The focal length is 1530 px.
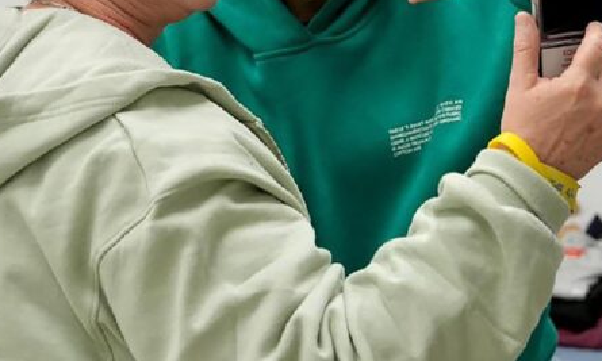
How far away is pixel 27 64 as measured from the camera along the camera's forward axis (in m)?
1.28

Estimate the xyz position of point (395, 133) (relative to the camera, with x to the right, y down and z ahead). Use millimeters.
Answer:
(109, -55, 1767)

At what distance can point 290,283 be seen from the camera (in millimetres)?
1159

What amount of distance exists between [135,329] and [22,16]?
0.33m

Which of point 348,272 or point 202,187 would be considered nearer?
point 202,187

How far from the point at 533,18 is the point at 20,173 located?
0.51 m

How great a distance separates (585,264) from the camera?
3327 mm

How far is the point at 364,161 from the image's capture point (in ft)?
5.75

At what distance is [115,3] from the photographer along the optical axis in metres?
1.38

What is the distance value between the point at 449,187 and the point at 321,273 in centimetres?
12

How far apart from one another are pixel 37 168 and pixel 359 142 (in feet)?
1.97

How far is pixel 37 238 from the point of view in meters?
1.20

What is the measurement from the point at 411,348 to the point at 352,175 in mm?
605

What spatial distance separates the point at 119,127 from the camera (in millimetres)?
1184

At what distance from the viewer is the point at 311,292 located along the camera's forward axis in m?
1.17

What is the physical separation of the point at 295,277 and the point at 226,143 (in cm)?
12

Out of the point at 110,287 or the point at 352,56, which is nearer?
the point at 110,287

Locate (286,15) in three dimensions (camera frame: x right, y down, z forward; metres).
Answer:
(-0.02, -0.20, 1.81)

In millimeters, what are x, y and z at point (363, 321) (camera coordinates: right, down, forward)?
(47, 106, 1164)

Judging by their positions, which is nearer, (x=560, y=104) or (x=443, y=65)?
(x=560, y=104)

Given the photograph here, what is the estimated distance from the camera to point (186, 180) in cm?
114
